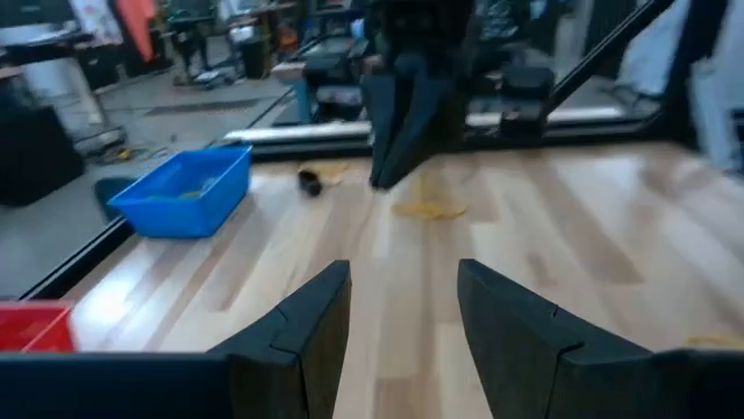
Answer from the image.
**Question:** left or right of the jaws: the red basket @ x=35, y=321
(a) right
(b) left
**Answer:** b

**Question:** Is the target, the blue basket @ x=177, y=204, left or right of where the fingers are?
(a) right
(b) left
**Answer:** b

**Question:** Robot, how far forward along the gripper's axis is the red basket @ x=35, y=321 from your fingertips?
(a) 2.7 inches
(b) 5.1 inches
**Answer:** b

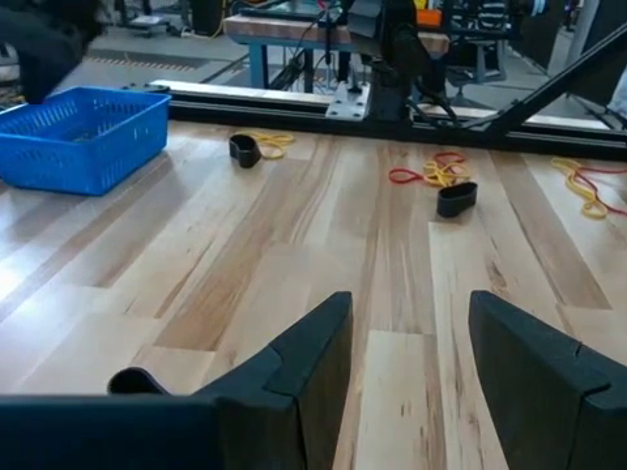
**Question:** left or right of the jaws: the blue basket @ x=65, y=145
(a) right
(b) left
**Answer:** b

**Question:** Robot, how far forward along the gripper's axis is the blue basket from your fingertips?
(a) 5.1 inches
(b) 9.9 inches
**Answer:** b

